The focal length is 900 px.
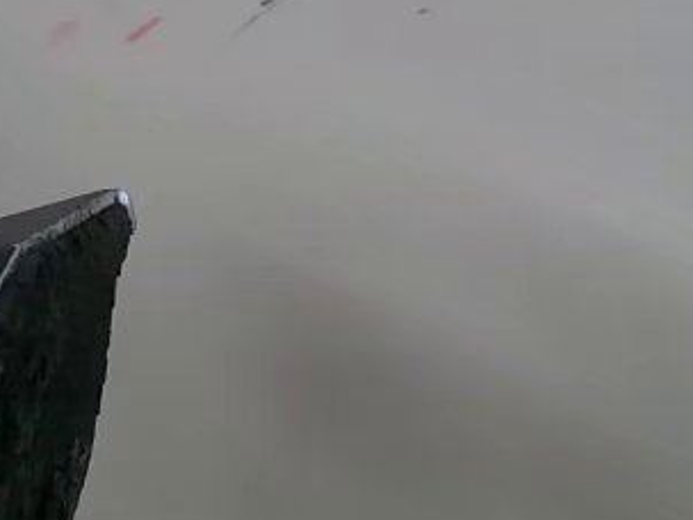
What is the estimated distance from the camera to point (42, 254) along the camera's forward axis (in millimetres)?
77

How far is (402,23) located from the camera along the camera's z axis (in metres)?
0.21

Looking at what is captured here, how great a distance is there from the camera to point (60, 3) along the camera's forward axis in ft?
0.71

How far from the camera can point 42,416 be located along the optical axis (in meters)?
0.08

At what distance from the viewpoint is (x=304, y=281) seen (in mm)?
151
